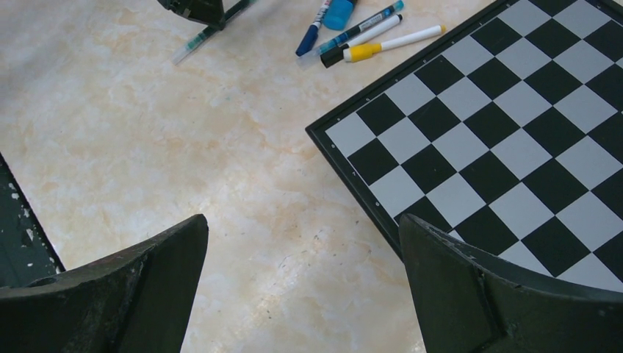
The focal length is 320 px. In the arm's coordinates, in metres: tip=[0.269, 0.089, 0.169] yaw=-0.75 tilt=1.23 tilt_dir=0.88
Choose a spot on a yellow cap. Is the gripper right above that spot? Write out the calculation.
Yellow cap: pixel (362, 51)
Going straight down, the gripper lands at: (332, 260)
Error right in the picture ~ 0.039 m
Error up in the picture ~ 0.222 m
Picture right, in the arm's axes = (cos(yaw), sin(yaw)) = (cos(-0.75), sin(-0.75)) = (0.732, -0.682)
Picture up, in the arm's axes = (-sin(yaw), cos(yaw)) = (0.682, 0.732)
Move = error right * picture right + error up * picture up = 0.039 * (0.732, -0.682) + 0.222 * (0.682, 0.732) = (0.180, 0.136) m
Goal = tip + move = (0.269, 0.089) + (0.180, 0.136) = (0.449, 0.225) m
Length of the move = sqrt(0.180**2 + 0.136**2) = 0.226 m
Lined up (within 0.02 m)? 0.226 >= 0.02, so no
